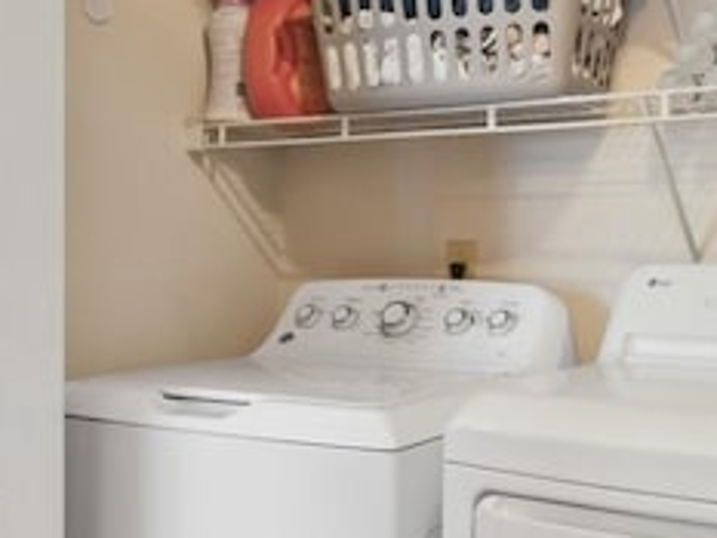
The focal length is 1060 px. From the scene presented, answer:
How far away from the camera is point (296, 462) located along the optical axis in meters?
1.54

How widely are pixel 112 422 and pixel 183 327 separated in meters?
0.55

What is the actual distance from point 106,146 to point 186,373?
51 cm

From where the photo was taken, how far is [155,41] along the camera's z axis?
88.6 inches

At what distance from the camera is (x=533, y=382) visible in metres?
1.58

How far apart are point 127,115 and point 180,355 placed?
1.69 feet

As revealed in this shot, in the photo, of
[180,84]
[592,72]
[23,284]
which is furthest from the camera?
[180,84]

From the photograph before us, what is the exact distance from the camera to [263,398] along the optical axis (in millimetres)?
1597

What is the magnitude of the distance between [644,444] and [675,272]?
0.65m

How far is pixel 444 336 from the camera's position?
6.51 feet

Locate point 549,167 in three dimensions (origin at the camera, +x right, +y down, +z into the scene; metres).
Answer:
(0.40, -0.21, 2.18)

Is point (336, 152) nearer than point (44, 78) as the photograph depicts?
No

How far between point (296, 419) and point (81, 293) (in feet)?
2.40

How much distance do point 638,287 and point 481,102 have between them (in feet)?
1.43

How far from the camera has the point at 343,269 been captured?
2476 millimetres

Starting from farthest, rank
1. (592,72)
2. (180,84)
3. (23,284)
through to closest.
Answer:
1. (180,84)
2. (592,72)
3. (23,284)

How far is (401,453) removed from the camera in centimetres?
146

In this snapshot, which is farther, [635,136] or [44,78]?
[635,136]

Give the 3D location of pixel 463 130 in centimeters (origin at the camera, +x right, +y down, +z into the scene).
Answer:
(20, -26, 196)

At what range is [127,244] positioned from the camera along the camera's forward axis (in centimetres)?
219

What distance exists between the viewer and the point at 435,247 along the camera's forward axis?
234 centimetres

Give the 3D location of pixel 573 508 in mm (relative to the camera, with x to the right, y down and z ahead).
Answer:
(273, 302, 1311)

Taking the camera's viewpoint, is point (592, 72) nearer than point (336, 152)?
Yes
